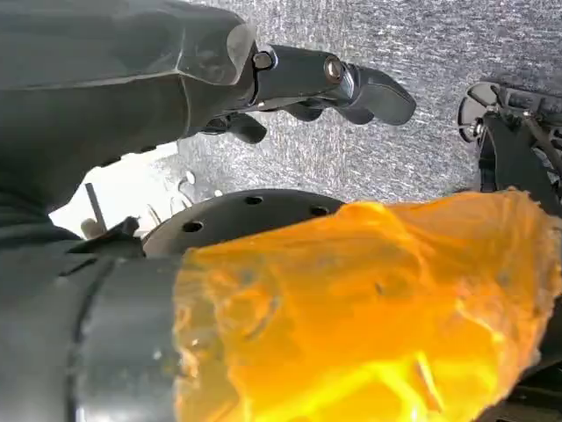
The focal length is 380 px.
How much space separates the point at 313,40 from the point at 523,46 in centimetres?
41.8

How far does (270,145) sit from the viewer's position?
1.04 meters

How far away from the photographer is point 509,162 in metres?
0.34

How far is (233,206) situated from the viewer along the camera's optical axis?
6.85 inches

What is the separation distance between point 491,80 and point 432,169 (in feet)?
0.63

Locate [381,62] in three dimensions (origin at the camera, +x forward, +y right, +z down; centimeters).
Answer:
(68.3, 18.7, -27.4)

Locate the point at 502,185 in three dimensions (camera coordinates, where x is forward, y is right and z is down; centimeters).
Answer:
(29.5, 18.3, -2.1)

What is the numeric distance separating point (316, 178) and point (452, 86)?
1.389ft

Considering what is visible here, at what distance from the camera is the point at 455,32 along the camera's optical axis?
22.13 inches

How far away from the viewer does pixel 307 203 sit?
6.91 inches

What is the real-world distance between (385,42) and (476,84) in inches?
7.55

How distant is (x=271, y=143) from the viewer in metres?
1.04

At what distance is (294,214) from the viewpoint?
167mm

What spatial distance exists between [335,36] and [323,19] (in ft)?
0.14

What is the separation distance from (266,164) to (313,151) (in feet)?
0.68

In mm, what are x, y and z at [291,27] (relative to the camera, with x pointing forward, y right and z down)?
(823, 25, -400)

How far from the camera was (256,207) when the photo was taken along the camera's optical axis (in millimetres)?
172

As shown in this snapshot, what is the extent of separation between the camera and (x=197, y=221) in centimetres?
16.6
